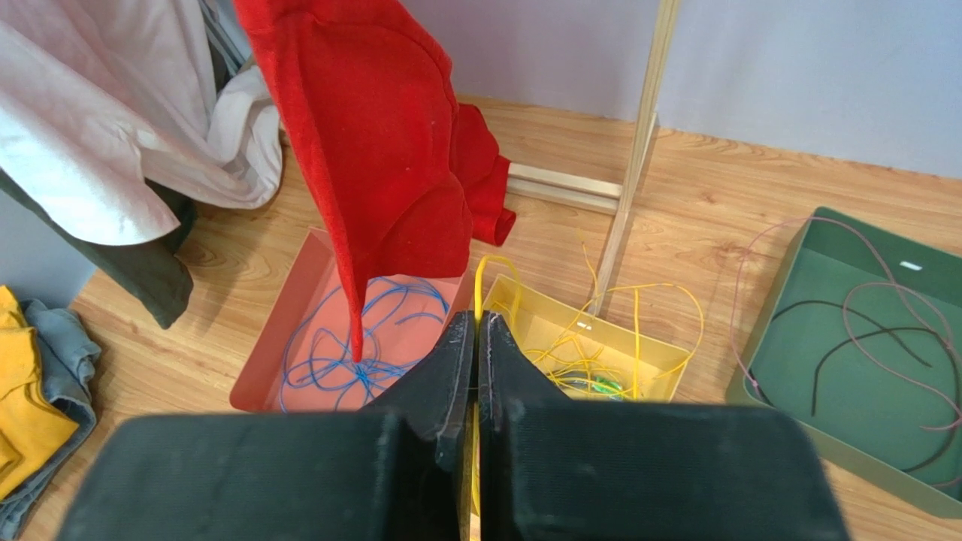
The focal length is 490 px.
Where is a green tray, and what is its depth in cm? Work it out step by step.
Pixel: (791, 326)
Endpoints: (838, 465), (935, 248)
Size in the image = sqrt((935 - 838)^2 + (465 - 248)^2) = 238 px
Actual size ≈ 20.7 cm
Depth = focal length * actual size / size in the image = 490 * 20.7 / 238 = 42.6 cm
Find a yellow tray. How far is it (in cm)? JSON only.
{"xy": [667, 388], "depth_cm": 43.9}
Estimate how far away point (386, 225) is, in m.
0.301
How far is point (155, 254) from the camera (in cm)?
50.4
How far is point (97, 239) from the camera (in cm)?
37.5
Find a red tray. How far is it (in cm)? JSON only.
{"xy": [265, 361], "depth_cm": 49.8}
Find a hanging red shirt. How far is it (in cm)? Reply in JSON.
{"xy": [372, 146], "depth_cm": 25.4}
